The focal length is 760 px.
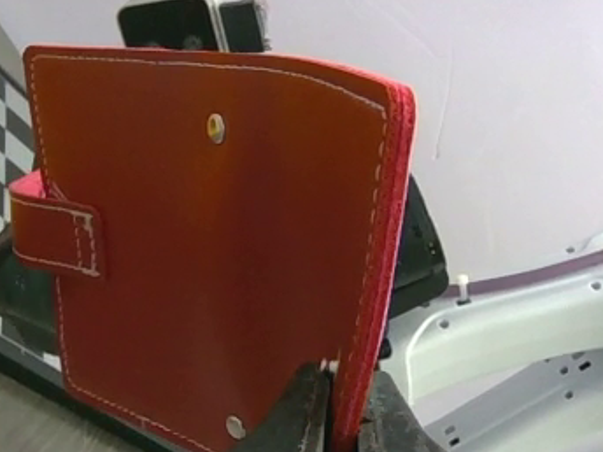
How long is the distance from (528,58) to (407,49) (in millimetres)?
125

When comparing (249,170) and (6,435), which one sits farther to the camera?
(6,435)

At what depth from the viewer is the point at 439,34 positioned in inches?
30.68

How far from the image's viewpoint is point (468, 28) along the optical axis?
77.7 cm

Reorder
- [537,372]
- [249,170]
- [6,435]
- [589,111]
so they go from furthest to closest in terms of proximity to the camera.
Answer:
[589,111], [537,372], [6,435], [249,170]

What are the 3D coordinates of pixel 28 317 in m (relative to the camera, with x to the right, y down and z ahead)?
(-0.087, 0.030, 0.246)

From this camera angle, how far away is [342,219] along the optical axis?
13.0 centimetres

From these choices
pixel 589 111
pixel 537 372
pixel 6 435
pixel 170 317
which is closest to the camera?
pixel 170 317

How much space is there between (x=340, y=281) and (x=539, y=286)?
12.91 inches

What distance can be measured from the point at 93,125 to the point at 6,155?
1.476 feet

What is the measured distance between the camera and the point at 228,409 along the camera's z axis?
0.172 m

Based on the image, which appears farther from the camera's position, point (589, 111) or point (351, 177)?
point (589, 111)

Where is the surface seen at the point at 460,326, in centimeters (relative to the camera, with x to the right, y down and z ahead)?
(9.0, 5.7, 42.1)

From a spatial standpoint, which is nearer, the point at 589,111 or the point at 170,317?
the point at 170,317

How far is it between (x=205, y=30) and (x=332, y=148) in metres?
0.223

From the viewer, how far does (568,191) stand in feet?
2.632

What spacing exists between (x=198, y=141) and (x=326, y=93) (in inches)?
1.63

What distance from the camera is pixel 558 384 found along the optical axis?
49.3cm

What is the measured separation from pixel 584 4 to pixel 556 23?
33mm

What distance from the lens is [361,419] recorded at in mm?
109

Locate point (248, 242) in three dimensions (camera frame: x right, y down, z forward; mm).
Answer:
(-11, 4, 157)

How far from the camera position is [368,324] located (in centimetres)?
11.9

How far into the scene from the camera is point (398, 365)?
1.350 ft
